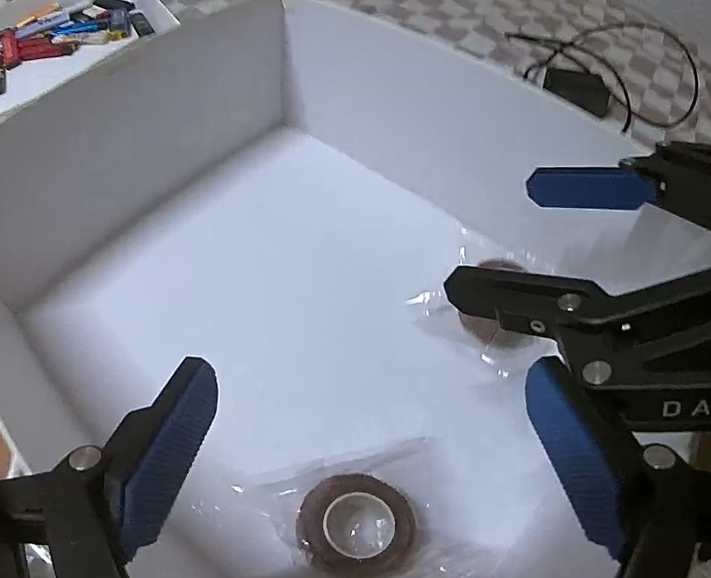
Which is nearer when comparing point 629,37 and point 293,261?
point 293,261

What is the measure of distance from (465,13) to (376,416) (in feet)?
1.725

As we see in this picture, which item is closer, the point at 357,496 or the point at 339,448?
the point at 357,496

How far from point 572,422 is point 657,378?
0.088ft

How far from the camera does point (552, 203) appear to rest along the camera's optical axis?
0.629 feet

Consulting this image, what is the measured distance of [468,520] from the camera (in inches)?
7.79

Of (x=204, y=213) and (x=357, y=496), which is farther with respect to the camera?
(x=204, y=213)

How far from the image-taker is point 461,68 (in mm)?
223

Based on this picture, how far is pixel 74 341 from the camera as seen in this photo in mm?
229

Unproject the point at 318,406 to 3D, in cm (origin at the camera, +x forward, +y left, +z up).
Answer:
(22.6, 1.9, -5.9)

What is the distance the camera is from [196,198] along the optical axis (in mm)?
296

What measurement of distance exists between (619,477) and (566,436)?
2.0cm

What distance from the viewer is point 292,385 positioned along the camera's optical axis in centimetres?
23.1

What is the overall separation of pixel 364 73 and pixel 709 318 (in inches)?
9.49

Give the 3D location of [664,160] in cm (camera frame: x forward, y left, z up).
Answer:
(16.1, -13.4, 5.2)

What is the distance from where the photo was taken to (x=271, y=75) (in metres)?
0.302

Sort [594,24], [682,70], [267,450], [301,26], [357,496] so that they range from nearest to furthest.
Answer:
[357,496], [267,450], [301,26], [682,70], [594,24]

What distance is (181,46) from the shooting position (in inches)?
9.02

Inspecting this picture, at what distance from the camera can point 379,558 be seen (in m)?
0.162

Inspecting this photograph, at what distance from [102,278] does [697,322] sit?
29.3 cm

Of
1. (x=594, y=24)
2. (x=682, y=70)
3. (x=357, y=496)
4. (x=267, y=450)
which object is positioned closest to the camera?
(x=357, y=496)

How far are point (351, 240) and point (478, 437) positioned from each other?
141mm

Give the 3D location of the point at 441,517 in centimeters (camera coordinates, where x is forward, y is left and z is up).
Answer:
(19.8, -4.0, -11.0)
